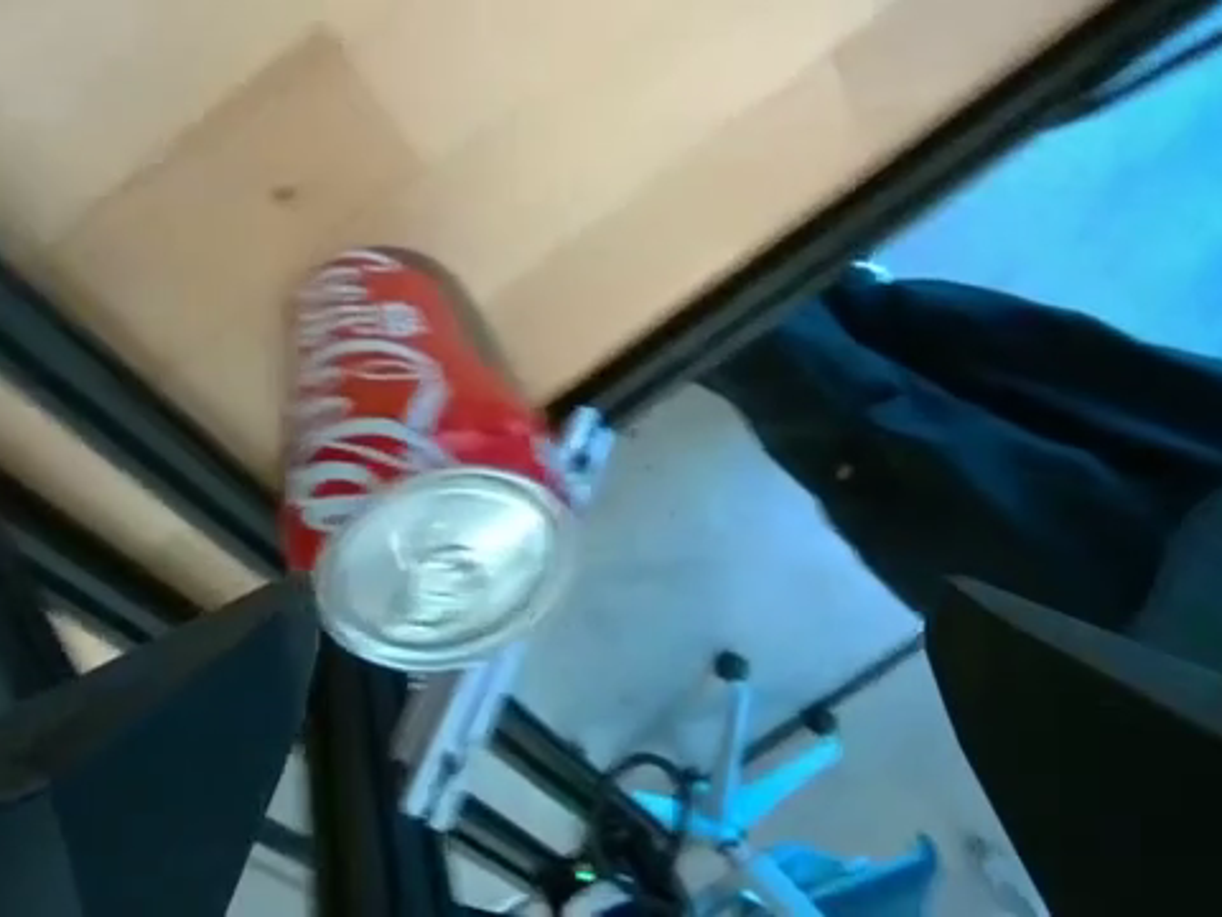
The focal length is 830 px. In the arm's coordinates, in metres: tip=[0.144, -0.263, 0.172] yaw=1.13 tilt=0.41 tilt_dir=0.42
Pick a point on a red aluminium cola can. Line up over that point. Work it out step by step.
Red aluminium cola can: pixel (403, 485)
Spot straight below the gripper: (380, 196)
Offset right in the picture ~ -0.019 m, after correcting for the viewing angle (in raw pixels, the point is right of the landing spot)
Offset up in the picture ~ -0.017 m
Picture right, in the arm's axes = (cos(yaw), sin(yaw)) = (cos(1.13), sin(1.13)) = (0.427, 0.904)
Picture up, in the arm's axes = (-sin(yaw), cos(yaw)) = (-0.904, 0.427)
Move = offset right * picture right + offset up * picture up = -0.019 * (0.427, 0.904) + (-0.017) * (-0.904, 0.427) = (0.007, -0.024) m
Target = tip + move = (0.144, -0.263) + (0.007, -0.024) = (0.151, -0.287) m
Distance to move = sqrt(0.007**2 + (-0.024)**2) = 0.025 m
Lined up already (within 0.02 m)? 0.025 >= 0.02, so no
